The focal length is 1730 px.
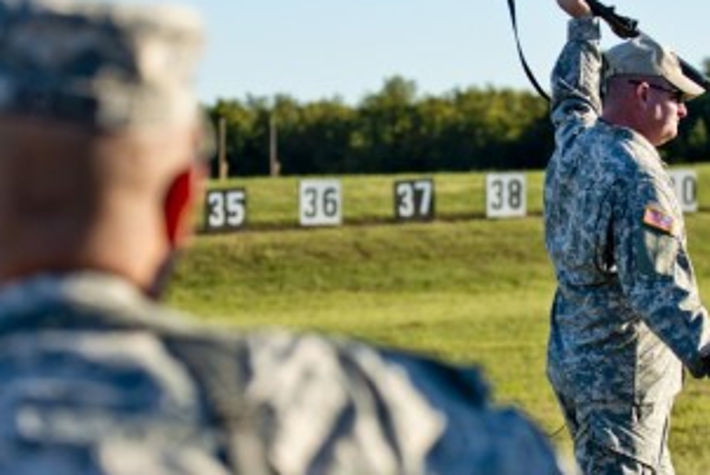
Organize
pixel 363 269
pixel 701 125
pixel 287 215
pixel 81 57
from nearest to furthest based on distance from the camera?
pixel 81 57 < pixel 363 269 < pixel 287 215 < pixel 701 125

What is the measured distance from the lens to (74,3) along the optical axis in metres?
2.45

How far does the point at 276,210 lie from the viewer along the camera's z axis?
4761 cm

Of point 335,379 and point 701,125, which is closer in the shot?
point 335,379

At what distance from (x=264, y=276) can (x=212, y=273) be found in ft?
3.72

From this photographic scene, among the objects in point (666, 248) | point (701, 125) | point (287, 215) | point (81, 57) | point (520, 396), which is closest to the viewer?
point (81, 57)

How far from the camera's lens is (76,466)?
2290 mm

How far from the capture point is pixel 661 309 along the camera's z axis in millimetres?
6421

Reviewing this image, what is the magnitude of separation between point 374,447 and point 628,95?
15.1 feet

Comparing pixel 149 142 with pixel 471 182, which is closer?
pixel 149 142

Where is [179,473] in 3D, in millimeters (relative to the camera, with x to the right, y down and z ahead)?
(-237, 319, 2329)

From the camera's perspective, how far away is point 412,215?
46279mm

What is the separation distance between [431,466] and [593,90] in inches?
201

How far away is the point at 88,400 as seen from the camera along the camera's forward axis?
2.34 meters

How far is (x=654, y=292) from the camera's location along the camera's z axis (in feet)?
21.2

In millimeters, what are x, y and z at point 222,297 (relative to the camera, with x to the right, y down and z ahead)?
(-2663, 1203, 34615)

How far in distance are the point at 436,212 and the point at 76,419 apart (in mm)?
44477

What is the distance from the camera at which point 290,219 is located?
46130mm

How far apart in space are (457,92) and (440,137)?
455cm

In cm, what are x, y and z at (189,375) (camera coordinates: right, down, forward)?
(-23, 19, 241)

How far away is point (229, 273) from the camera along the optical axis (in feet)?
121

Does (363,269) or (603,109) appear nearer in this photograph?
(603,109)

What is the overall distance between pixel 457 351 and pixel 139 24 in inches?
744
